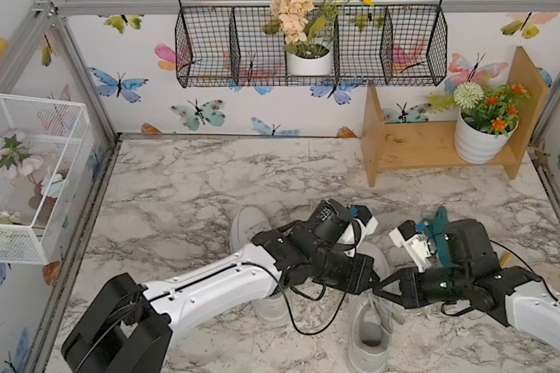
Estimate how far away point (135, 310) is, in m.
0.48
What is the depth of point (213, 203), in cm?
109.5
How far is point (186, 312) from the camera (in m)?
0.48
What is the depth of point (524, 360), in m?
0.86
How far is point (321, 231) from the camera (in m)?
0.65
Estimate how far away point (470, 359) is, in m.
0.86
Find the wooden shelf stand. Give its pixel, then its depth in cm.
(406, 146), 111.5 cm
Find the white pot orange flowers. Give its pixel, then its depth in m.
(484, 121), 1.023 m
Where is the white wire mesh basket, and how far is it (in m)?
(28, 188), 0.744 m
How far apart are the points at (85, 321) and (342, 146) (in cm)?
86.1
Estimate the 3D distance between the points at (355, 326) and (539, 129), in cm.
80.5
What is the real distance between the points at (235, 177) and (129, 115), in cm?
35.1
